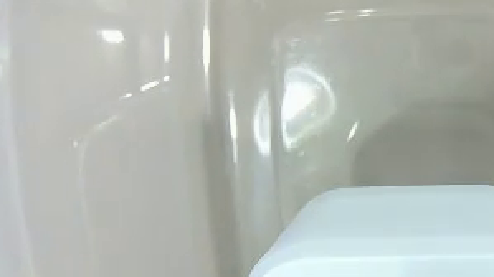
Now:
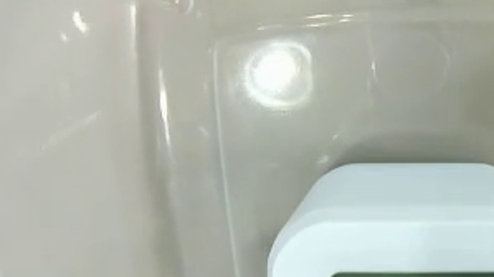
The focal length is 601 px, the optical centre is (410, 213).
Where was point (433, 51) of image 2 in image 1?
[464, 43]
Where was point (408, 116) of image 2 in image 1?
[441, 98]
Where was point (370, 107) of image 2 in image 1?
[409, 91]
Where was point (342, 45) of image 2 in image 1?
[386, 36]
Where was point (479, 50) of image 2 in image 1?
out of view
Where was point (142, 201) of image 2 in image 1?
[202, 172]
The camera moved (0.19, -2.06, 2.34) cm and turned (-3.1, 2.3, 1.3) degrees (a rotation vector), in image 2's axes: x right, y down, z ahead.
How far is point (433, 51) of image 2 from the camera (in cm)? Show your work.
Same point in image 1: (464, 43)
Lens distortion: too large to triangulate
Depth by eye ≈ 16.1 cm
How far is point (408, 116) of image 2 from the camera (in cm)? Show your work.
Same point in image 1: (441, 98)
Lens distortion: small
Without the rotation = (441, 98) rotated by (3.1, -2.3, -1.3) degrees = (414, 64)
Parallax in y = 64 − 116 = -52 px
Pixels from centre = 64 − 213 = -149 px
Depth = (focal length × move down − pixels from centre × move ahead) ÷ parallax = (601 × (-2.06) − (-149) × 2.34) ÷ (-52) = (-1238.06 − (-348.66)) ÷ (-52) = -889.4 ÷ (-52) = 17.1 cm
